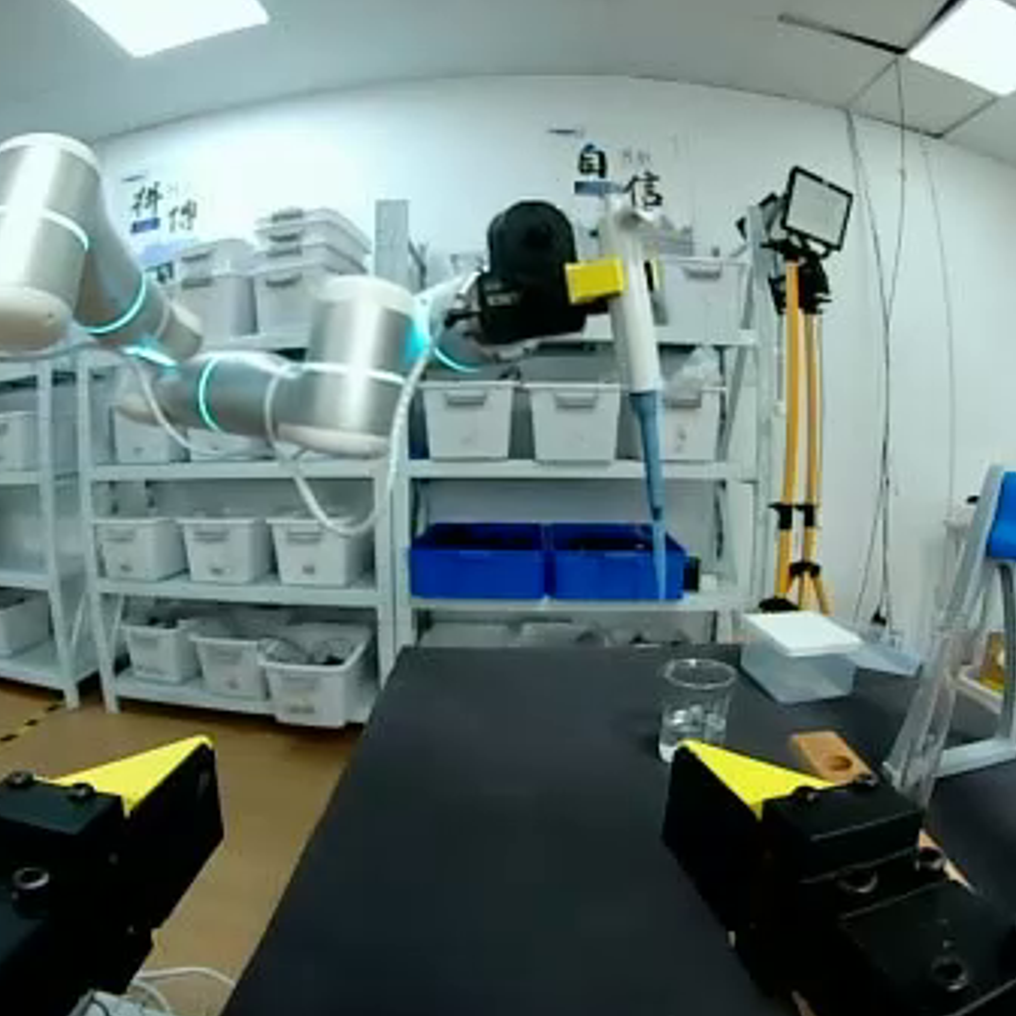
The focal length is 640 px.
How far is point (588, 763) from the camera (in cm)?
52.5
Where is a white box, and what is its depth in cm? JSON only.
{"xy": [573, 415], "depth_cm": 181.1}
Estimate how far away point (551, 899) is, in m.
0.348
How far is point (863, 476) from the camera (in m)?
2.286
